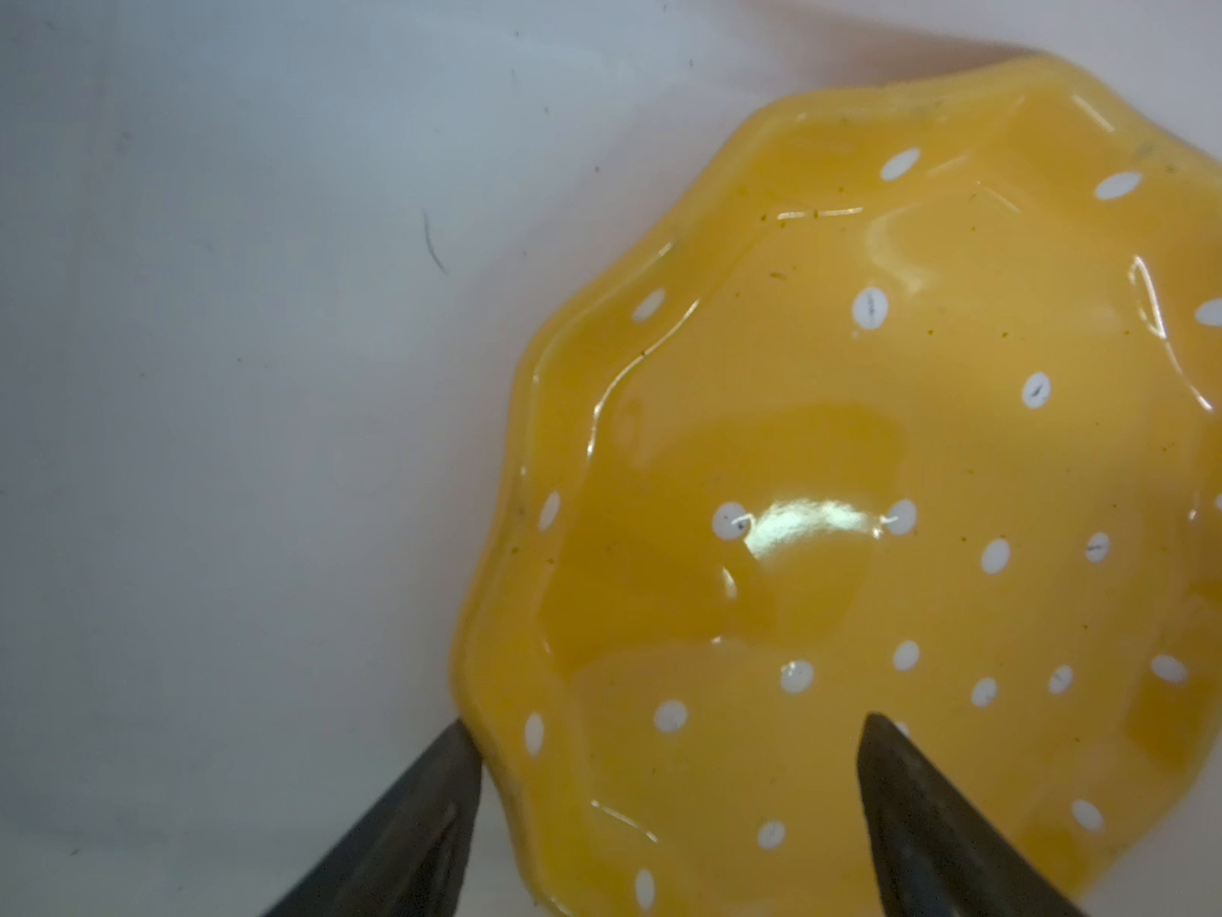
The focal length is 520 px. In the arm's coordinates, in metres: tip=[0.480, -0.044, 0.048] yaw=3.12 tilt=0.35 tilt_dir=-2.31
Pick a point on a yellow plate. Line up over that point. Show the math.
Yellow plate: pixel (908, 428)
Where the gripper would land: (646, 681)
Gap right in the picture ~ 0.059 m
Gap up in the picture ~ 0.050 m
Picture right, in the arm's axes = (cos(yaw), sin(yaw)) = (cos(3.12), sin(3.12)) = (-1.000, 0.022)
Picture up, in the arm's axes = (-sin(yaw), cos(yaw)) = (-0.022, -1.000)
Move = gap right * picture right + gap up * picture up = 0.059 * (-1.000, 0.022) + 0.050 * (-0.022, -1.000) = (-0.060, -0.049) m
New position = tip + move = (0.480, -0.044) + (-0.060, -0.049) = (0.420, -0.093) m
Distance to move = sqrt((-0.060)**2 + (-0.049)**2) = 0.077 m
Already lined up (within 0.02 m)? 0.077 >= 0.02, so no
